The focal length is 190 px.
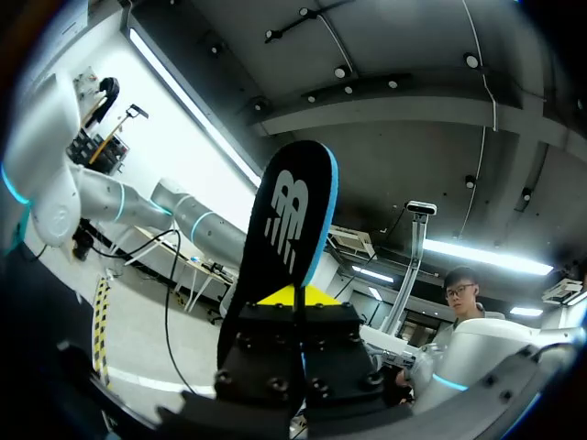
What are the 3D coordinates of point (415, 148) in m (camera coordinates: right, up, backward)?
(1.499, 0.861, -2.012)

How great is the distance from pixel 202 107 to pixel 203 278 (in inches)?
108.27

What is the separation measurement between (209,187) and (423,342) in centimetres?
735.6

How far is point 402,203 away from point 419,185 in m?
0.603

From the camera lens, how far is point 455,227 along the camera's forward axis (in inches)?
102.00

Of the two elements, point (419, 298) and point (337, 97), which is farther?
point (419, 298)

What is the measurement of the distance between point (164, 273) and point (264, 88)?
3.405 metres

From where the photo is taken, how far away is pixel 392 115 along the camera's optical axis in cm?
147.5

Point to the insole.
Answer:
(285, 221)

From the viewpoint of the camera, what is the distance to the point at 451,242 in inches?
114.07

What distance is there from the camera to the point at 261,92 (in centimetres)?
253.1

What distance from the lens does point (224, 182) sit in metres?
3.173

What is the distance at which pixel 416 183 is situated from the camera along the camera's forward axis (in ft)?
8.143

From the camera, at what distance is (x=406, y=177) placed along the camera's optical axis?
251.7cm

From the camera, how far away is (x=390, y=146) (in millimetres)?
2257

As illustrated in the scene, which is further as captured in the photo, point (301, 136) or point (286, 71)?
point (301, 136)

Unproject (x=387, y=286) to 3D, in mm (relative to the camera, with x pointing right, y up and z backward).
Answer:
(2626, -2063, -4957)

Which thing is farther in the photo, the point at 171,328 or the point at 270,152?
the point at 270,152
